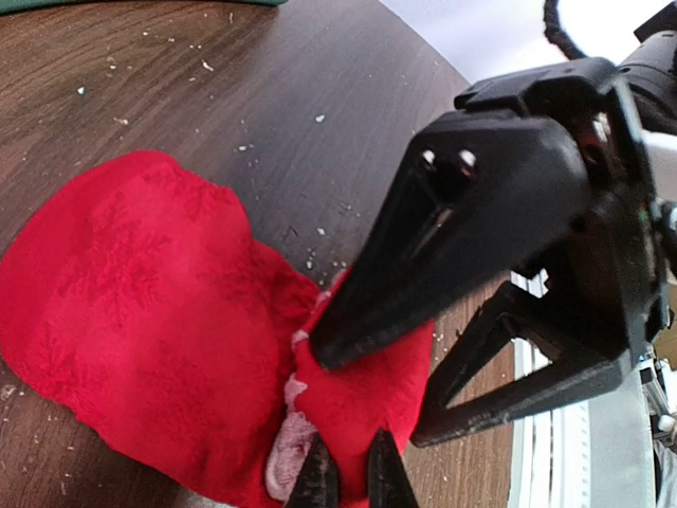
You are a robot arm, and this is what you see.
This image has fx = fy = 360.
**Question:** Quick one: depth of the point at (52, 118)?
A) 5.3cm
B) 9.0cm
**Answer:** B)

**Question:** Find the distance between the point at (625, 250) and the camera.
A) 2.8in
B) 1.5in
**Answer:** A)

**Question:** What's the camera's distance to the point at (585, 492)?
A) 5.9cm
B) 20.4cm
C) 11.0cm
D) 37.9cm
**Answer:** B)

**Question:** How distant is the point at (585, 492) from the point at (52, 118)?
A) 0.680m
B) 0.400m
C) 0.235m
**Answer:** B)

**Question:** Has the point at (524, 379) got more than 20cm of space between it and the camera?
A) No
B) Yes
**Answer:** A)

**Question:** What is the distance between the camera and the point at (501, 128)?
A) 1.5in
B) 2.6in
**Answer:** B)

